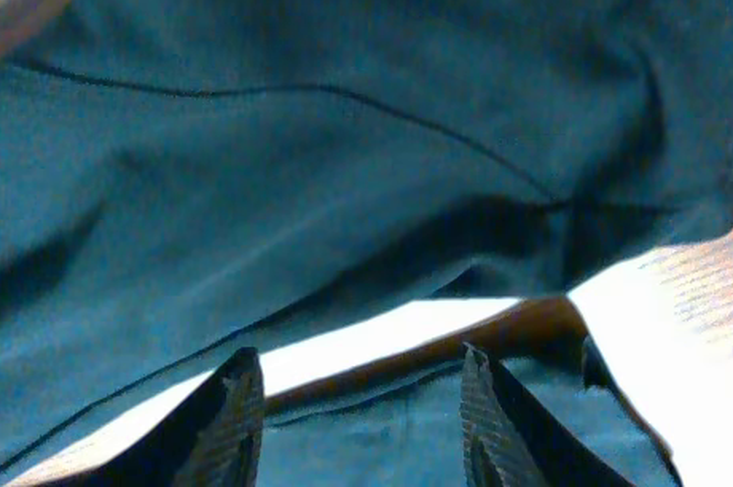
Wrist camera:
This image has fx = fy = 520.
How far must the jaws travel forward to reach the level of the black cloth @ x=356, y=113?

0.06 m

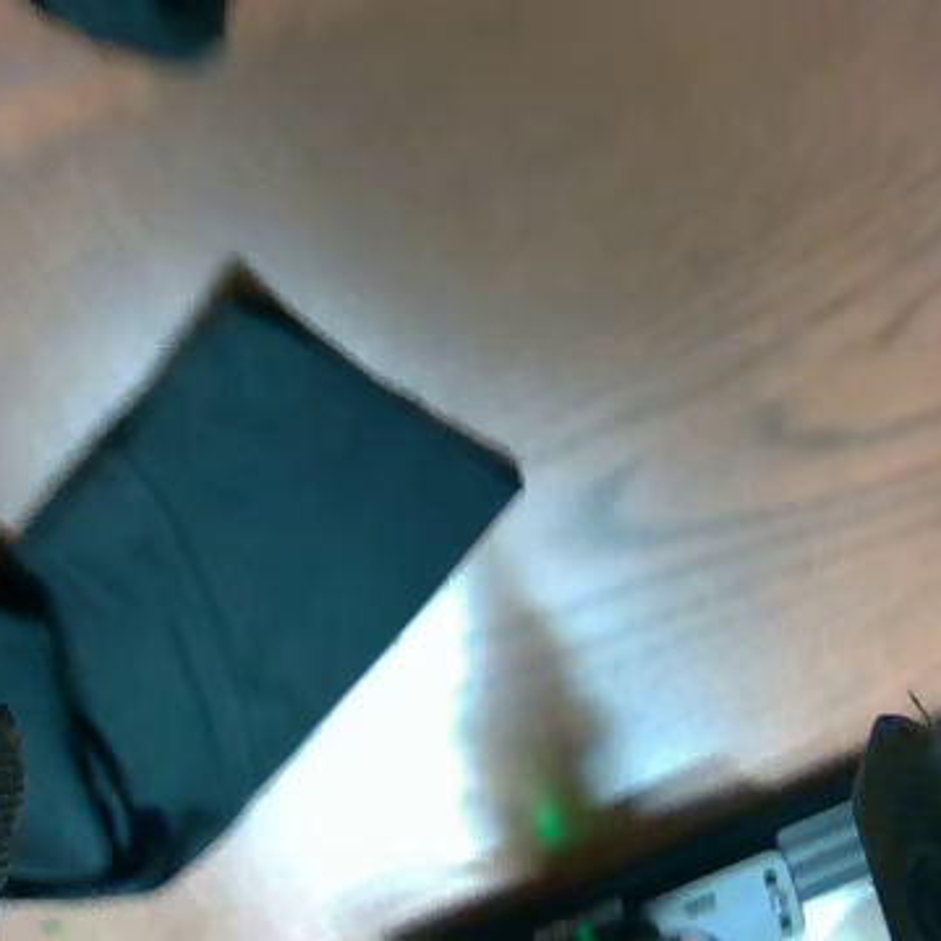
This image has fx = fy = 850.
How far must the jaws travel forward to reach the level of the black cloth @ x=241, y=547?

0.20 m

